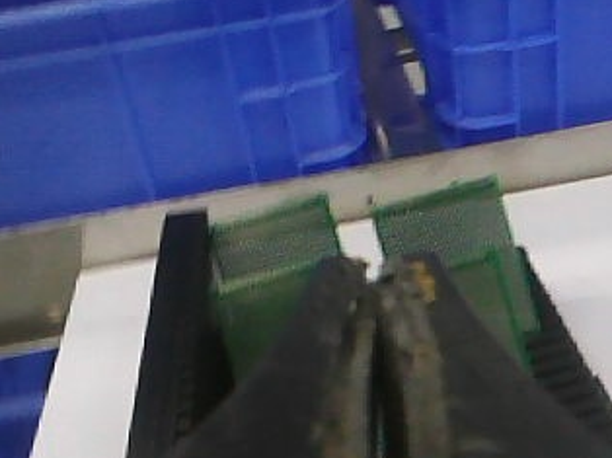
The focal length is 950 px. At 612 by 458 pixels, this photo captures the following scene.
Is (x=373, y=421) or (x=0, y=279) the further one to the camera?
(x=0, y=279)

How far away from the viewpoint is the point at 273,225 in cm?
45.7

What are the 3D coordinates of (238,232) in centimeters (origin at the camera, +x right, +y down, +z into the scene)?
(-3.2, 0.2, 45.9)

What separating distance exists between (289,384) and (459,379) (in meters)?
0.016

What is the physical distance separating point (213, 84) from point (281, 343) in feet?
1.535

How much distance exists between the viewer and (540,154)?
605mm

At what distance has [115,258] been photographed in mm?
611

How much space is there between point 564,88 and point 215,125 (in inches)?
8.66

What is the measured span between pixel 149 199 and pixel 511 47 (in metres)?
0.242

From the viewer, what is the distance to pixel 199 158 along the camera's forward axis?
590 mm

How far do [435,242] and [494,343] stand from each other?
0.334 meters

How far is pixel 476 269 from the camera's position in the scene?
38.0cm

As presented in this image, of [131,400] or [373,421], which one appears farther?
[131,400]

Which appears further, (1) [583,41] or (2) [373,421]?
(1) [583,41]

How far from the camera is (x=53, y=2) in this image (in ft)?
2.708

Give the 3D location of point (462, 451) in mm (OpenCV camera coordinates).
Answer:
(12, 17, 76)

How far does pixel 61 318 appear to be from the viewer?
0.635m

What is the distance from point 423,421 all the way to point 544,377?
0.336m

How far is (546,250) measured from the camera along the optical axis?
1.808 feet

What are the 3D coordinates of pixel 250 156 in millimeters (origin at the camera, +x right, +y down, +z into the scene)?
(-34, -44, 592)

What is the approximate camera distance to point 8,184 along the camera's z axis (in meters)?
0.584

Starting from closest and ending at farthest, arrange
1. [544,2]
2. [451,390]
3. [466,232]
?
[451,390], [466,232], [544,2]

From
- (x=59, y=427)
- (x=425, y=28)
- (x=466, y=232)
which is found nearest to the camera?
(x=466, y=232)
